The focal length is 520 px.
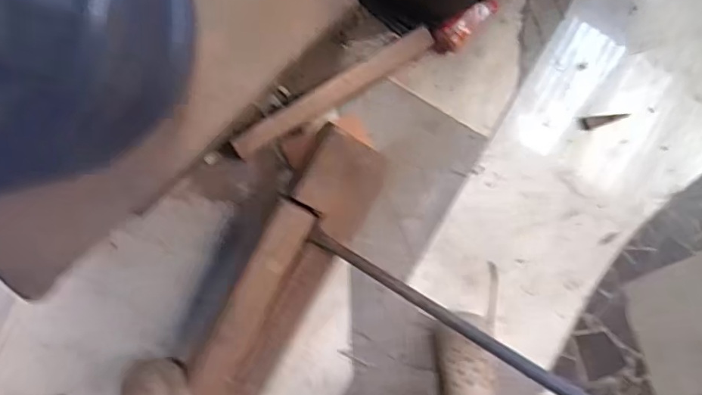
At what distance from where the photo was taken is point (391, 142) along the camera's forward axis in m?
0.944

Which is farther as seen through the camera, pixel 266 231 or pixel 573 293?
pixel 573 293

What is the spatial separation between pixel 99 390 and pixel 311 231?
1.687 ft

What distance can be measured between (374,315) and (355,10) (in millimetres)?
557

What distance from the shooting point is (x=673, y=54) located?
95.0 cm

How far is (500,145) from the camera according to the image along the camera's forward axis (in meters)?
0.971

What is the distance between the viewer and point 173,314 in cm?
97.3

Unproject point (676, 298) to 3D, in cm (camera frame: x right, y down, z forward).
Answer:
(67.6, 21.0, 105.7)

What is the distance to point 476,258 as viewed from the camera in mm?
993

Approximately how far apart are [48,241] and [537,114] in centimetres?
81.1

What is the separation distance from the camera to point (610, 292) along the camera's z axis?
1.012 meters

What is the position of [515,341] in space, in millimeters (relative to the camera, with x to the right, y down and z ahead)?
(322, 282, 1011)

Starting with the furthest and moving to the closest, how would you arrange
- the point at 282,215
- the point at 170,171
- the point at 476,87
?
the point at 476,87, the point at 282,215, the point at 170,171

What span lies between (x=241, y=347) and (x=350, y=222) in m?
0.267

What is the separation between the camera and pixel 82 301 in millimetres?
945

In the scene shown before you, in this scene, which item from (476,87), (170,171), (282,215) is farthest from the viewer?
(476,87)

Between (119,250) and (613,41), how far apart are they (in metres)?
0.977

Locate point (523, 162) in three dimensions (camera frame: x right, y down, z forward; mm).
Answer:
(328, -67, 978)

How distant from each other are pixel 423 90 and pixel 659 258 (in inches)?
23.11

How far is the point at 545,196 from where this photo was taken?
992mm

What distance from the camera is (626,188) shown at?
0.995 metres

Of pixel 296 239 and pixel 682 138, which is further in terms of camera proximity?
pixel 682 138

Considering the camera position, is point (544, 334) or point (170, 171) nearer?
point (170, 171)
